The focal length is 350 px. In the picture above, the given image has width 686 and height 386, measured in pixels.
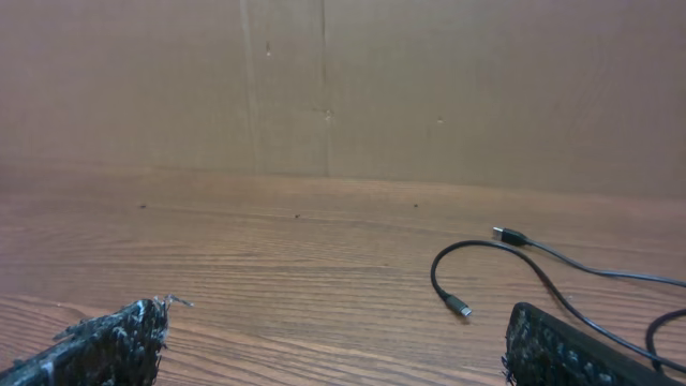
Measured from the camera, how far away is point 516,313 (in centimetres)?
9.4

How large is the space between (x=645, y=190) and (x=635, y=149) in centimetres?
7.3

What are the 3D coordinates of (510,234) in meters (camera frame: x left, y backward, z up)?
(-0.215, -0.436, -0.054)

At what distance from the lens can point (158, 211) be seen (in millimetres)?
555

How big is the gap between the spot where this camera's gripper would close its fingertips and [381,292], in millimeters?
288

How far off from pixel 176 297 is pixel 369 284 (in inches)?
8.26

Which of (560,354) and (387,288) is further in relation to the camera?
(387,288)

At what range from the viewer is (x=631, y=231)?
0.457m

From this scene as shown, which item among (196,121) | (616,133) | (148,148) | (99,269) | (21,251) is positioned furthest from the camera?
(148,148)

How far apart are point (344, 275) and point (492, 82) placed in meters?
0.378

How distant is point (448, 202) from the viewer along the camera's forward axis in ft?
1.810

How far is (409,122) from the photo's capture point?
1.933ft

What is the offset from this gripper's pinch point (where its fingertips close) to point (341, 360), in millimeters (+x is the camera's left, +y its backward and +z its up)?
(-1, -202, -110)

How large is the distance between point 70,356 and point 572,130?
0.641 meters

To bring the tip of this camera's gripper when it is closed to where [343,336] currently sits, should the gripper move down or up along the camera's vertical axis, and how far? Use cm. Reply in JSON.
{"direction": "down", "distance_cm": 9.9}

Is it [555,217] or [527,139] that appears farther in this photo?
[527,139]

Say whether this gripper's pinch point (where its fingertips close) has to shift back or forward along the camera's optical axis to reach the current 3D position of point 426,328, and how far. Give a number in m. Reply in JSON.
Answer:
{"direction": "forward", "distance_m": 0.230}

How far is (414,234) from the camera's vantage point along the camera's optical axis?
1.544 feet

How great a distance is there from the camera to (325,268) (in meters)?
0.410

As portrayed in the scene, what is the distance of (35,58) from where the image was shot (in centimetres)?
70.2

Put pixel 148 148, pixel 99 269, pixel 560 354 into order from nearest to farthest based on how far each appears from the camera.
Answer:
pixel 560 354 < pixel 99 269 < pixel 148 148

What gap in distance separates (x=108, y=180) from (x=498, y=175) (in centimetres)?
73.2

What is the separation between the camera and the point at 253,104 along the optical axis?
63.9 centimetres

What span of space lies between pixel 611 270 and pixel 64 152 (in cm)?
102.7

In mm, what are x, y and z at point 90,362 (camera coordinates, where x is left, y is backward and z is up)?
(48, -66, -33)

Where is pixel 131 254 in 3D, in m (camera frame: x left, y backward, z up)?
(0.271, -0.448, -0.082)

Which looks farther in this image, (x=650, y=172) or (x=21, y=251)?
(x=650, y=172)
